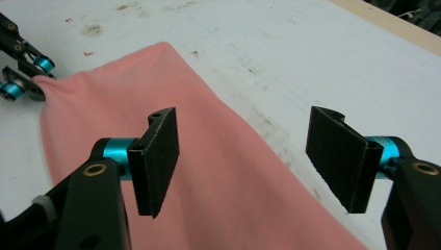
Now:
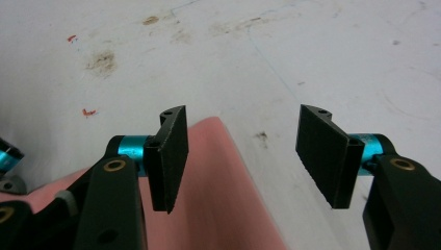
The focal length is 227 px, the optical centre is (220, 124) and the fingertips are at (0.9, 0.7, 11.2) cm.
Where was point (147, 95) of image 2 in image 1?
[125, 42]
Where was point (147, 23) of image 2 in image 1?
[119, 9]
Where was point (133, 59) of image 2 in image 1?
[113, 27]
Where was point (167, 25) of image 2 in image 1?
[133, 9]
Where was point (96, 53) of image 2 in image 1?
[87, 26]
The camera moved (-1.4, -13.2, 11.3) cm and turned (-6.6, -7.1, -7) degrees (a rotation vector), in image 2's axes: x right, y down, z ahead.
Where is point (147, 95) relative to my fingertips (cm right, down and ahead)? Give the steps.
In image 1: (125, 42)
Lens distortion: small
Without the rotation = (125, 42) rotated by (6.6, 7.1, 7) degrees = (165, 6)
Shift in y = 6 - 95 = -89 px
Pixels from centre = 6 - 124 = -118 px
Depth = (focal length × move down - pixels from centre × move ahead) / shift = (227 × (-13.2) - (-118) × 11.3) / (-89) = (-2996.4 - (-1333.4)) / (-89) = -1663 / (-89) = 18.7 cm
Right of the camera = (x - centre x) × depth / focal length = (147 - 220) × 18.7 / 227 = -6.0 cm
Down from the camera = (y - centre y) × depth / focal length = (95 - 124) × 18.7 / 227 = -2.4 cm
From the fingertips = (right, down, depth) - fingertips = (-6.0, -2.4, 18.7) - (0.9, 0.7, 11.2) = (-6.9, -3.1, 7.5) cm
Between the fingers? no
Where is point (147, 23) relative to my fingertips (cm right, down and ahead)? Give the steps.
In image 1: (119, 9)
Lens distortion: small
Without the rotation = (119, 9) rotated by (6.6, 7.1, 7) degrees = (162, -30)
Shift in y = -30 - 23 = -53 px
Pixels from centre = -30 - 124 = -154 px
Depth = (focal length × move down - pixels from centre × move ahead) / shift = (227 × (-13.2) - (-154) × 11.3) / (-53) = (-2996.4 - (-1740.2)) / (-53) = -1256.2 / (-53) = 23.7 cm
Right of the camera = (x - centre x) × depth / focal length = (147 - 220) × 23.7 / 227 = -7.6 cm
Down from the camera = (y - centre y) × depth / focal length = (23 - 124) × 23.7 / 227 = -10.5 cm
From the fingertips = (right, down, depth) - fingertips = (-7.6, -10.5, 23.7) - (0.9, 0.7, 11.2) = (-8.5, -11.2, 12.5) cm
Between the fingers? no
